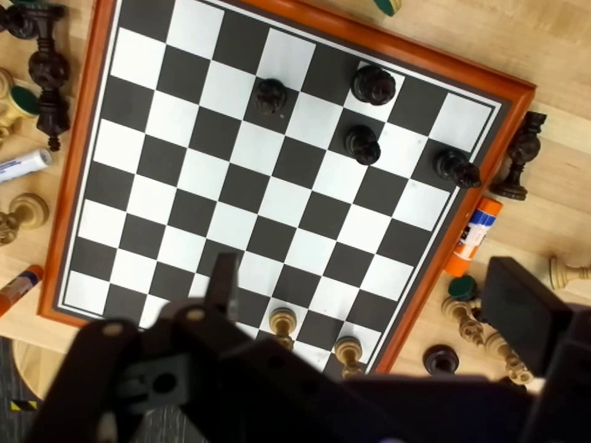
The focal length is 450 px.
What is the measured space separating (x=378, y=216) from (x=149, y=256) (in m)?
0.226

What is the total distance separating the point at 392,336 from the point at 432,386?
38.8 centimetres

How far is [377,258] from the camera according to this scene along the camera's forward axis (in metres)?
0.437

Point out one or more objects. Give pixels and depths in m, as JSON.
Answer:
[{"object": "large square chess board", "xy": [285, 201], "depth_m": 0.420}]

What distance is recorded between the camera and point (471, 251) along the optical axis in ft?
1.428

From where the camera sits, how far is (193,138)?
401 mm

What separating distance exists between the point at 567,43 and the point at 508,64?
0.050 m

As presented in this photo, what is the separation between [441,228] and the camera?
426 millimetres

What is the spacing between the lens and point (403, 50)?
0.378 metres

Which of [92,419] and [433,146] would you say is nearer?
[92,419]

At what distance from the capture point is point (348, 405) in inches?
2.99

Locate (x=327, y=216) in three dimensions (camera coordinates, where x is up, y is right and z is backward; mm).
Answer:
(4, 30, -424)

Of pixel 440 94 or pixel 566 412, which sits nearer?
pixel 566 412

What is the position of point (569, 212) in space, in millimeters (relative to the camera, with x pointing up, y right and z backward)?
(9, 264, -445)

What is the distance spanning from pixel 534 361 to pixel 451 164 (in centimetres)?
27.4

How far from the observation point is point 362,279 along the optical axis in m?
0.445

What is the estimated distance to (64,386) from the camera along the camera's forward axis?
86 millimetres

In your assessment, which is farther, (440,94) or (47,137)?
(47,137)
